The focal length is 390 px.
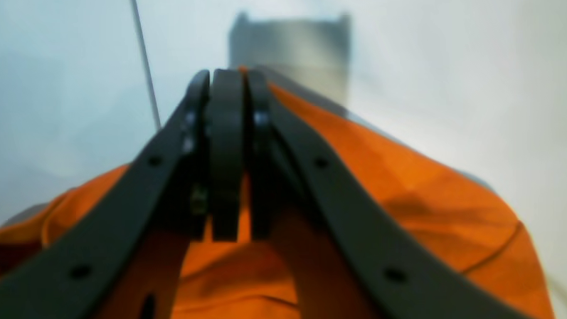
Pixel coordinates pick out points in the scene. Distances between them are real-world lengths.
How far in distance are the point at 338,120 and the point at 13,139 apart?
0.110 m

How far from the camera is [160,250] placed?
0.075 m

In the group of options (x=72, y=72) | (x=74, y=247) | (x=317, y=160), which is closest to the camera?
(x=74, y=247)

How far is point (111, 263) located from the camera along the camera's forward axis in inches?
2.26

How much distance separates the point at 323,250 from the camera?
0.231 ft

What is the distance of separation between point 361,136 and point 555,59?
2.38 inches

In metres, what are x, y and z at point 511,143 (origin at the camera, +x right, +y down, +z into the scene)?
(0.071, -0.005, 0.132)

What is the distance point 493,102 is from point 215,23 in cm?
8.9

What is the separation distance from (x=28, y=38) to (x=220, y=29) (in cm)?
6.1

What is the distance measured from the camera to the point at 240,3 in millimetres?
113

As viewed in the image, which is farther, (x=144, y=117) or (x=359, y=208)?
(x=144, y=117)

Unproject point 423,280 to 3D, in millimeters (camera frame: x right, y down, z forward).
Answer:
(20, 17, 61)

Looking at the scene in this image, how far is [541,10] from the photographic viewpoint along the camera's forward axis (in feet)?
0.392

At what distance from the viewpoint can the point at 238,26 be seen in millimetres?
115

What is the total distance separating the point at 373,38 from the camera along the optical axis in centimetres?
11.9

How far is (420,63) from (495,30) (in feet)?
0.075

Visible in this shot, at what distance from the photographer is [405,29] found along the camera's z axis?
0.390 feet

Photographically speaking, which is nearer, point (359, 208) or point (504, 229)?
point (359, 208)

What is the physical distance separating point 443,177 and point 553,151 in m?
0.034

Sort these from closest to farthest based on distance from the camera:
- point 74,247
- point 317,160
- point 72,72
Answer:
point 74,247 < point 317,160 < point 72,72

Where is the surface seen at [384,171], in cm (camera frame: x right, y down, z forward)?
(3.3, 0.4, 13.5)

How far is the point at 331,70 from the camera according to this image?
0.401ft

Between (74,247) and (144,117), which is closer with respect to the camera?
(74,247)
